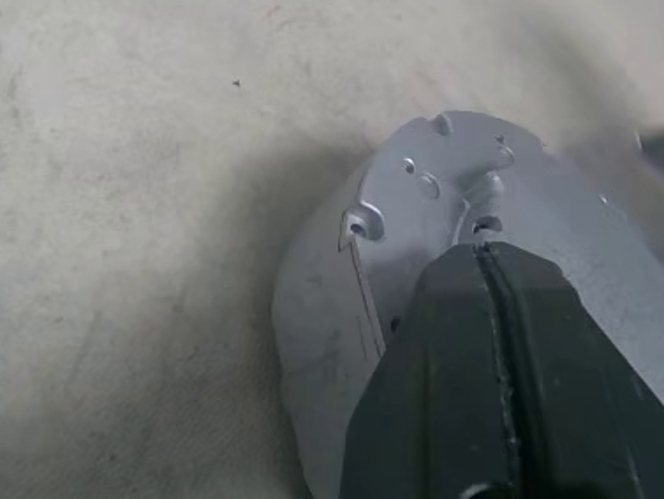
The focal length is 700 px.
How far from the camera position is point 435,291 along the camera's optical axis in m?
0.081

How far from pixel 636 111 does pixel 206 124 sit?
20.7cm

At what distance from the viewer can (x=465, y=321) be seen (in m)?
0.073

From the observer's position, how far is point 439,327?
0.073m

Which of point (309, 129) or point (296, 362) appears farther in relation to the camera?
point (309, 129)

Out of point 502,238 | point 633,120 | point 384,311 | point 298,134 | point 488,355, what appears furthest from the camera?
point 633,120

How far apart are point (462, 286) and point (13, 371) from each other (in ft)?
0.194

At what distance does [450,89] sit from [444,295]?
0.126m

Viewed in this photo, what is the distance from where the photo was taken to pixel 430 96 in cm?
18.5

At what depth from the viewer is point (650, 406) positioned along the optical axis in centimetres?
6.2

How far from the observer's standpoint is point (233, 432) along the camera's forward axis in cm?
10.7

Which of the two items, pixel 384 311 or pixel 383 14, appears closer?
pixel 384 311

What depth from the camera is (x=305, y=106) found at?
0.154 m

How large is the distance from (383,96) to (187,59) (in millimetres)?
53

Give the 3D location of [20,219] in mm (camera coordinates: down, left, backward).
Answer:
(-5, 45, -105)

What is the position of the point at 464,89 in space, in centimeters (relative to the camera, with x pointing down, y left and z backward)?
(-4.7, -3.9, -19.8)

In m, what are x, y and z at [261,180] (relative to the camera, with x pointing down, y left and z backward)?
(-0.013, 0.013, -0.136)

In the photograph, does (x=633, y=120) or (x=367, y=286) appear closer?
(x=367, y=286)

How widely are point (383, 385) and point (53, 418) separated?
0.050 meters

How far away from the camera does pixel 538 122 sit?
21.6 centimetres

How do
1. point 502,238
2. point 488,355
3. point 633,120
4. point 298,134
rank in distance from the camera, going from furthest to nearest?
point 633,120
point 298,134
point 502,238
point 488,355

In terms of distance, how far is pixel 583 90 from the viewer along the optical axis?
0.251m

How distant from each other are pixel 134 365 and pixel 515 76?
165 millimetres
